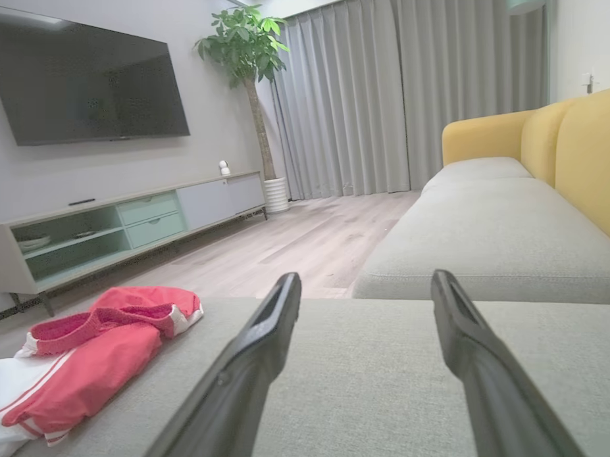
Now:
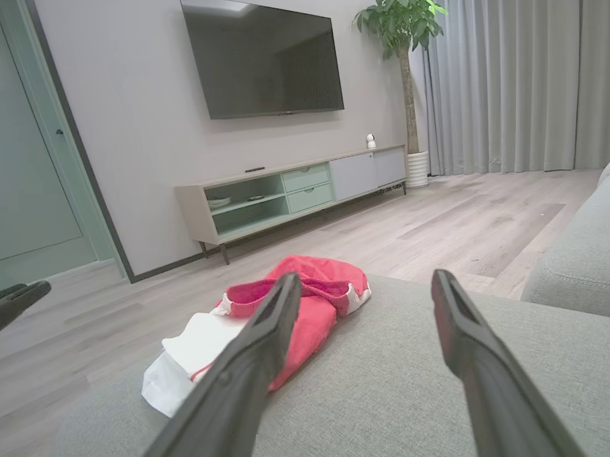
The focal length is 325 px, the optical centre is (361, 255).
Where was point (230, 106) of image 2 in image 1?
[46, 130]
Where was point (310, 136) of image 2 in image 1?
[152, 163]
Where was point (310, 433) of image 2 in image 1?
[126, 440]
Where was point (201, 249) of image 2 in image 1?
[13, 302]
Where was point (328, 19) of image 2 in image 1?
[164, 44]
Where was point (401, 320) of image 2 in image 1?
[227, 330]
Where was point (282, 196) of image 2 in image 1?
[120, 230]
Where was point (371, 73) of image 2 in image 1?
[218, 101]
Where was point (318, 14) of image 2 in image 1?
[152, 38]
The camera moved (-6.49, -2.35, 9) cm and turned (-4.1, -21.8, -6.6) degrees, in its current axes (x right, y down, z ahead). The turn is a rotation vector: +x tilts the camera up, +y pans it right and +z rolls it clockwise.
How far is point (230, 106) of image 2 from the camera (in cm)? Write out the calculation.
Match in image 1: (46, 130)
Lens distortion: too large to triangulate
Estimated depth ≈ 218.9 cm
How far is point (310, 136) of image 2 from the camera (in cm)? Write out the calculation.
Match in image 1: (152, 163)
Lens distortion: small
Without the rotation = (152, 163) rotated by (4.1, 21.8, 6.6) degrees = (306, 138)
Shift in x = 306 - 310 = -4 px, too small to triangulate
Estimated depth ≈ 280.9 cm
